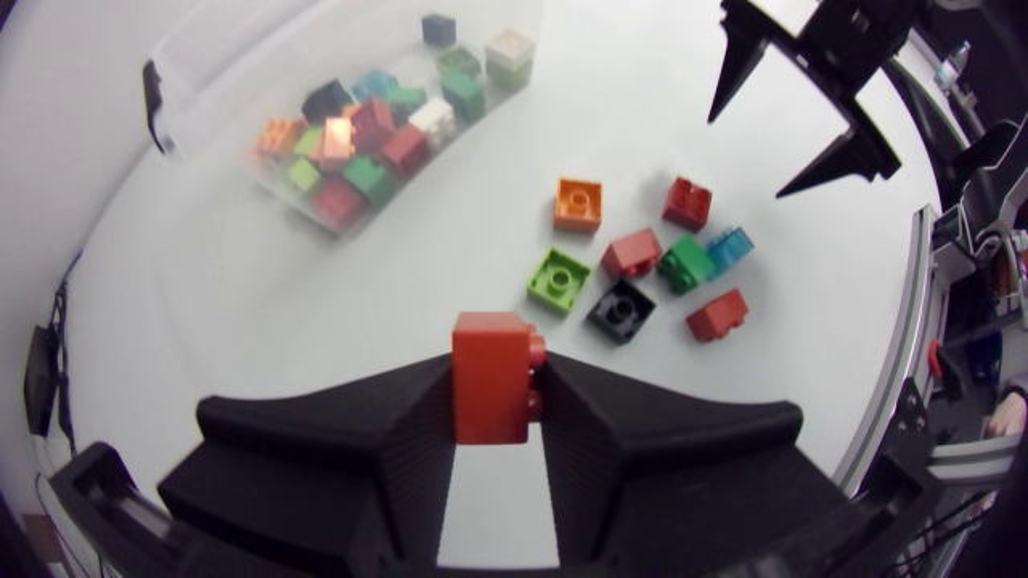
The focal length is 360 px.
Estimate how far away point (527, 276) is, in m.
0.248
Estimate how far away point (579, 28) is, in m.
0.341
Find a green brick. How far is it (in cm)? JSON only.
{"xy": [686, 267], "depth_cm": 21.1}
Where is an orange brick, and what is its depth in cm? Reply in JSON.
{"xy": [575, 214], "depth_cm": 24.5}
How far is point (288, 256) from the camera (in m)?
0.266
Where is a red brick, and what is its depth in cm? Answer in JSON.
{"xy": [686, 206], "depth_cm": 24.0}
